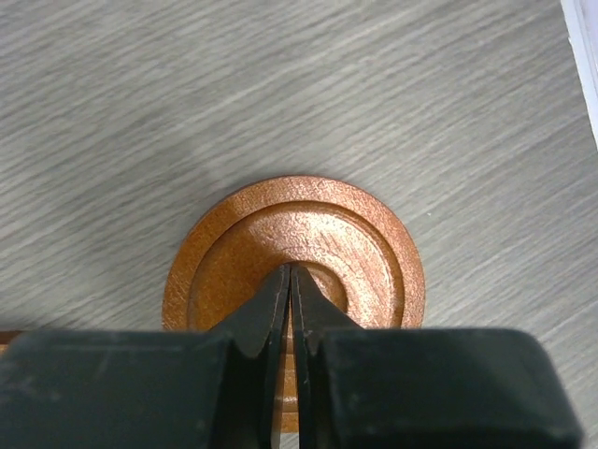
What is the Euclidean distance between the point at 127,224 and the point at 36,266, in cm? around 3.6 cm
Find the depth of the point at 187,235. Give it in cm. around 14.4 cm
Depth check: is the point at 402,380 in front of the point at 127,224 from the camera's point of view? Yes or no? yes
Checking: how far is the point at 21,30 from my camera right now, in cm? around 12.1 cm
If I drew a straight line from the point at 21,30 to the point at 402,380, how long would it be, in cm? around 15.6 cm
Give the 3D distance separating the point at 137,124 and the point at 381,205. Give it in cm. around 9.9 cm
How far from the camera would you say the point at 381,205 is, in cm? around 15.2 cm
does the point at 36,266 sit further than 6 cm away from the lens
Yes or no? yes
